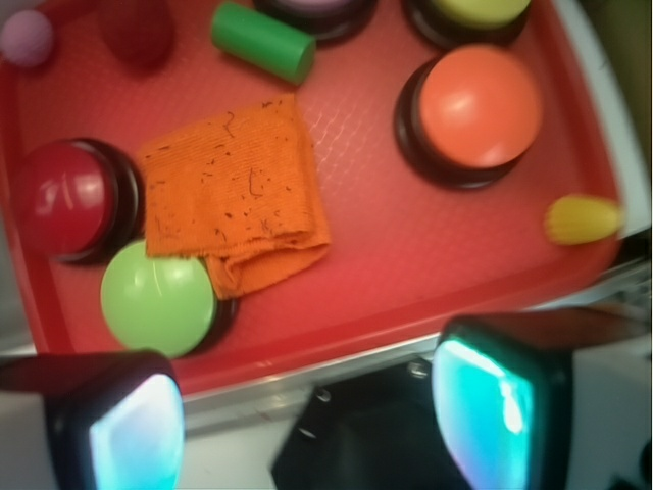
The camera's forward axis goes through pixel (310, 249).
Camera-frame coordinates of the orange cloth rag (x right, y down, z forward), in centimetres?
(-4.8, -3.3, 20.5)
